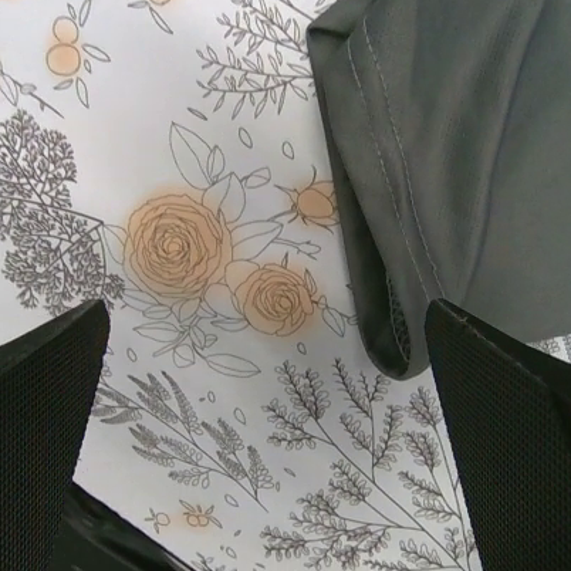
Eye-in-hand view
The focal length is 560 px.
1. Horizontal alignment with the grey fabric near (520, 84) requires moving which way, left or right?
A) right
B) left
A
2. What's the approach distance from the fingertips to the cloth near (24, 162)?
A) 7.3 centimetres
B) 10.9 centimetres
A
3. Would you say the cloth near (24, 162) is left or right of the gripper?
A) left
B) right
A
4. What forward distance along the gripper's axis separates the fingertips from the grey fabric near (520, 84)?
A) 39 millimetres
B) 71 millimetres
B
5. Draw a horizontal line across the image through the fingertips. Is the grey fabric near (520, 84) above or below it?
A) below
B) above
B
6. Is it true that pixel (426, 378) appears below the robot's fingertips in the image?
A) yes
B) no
A
